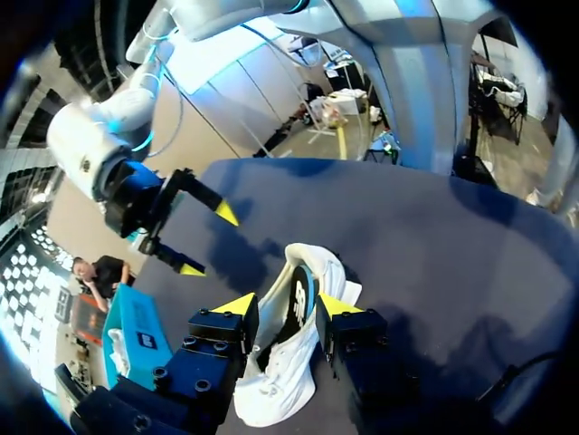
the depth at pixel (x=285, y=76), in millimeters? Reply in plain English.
The depth of pixel (x=285, y=76) is 2080 millimeters.
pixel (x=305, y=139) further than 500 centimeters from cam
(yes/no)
No
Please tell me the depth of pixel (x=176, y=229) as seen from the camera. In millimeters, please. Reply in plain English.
From where the picture was taken, pixel (x=176, y=229) is about 695 millimeters away.
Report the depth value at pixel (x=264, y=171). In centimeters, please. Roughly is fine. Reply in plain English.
Looking through the camera, pixel (x=264, y=171) is about 56 centimeters away.
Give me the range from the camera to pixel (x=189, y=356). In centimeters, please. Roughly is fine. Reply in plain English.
Relative to the camera, pixel (x=189, y=356) sits at a depth of 6 centimeters.
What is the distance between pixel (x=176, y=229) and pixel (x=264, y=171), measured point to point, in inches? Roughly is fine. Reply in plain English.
Pixel (x=176, y=229) and pixel (x=264, y=171) are 18 inches apart.
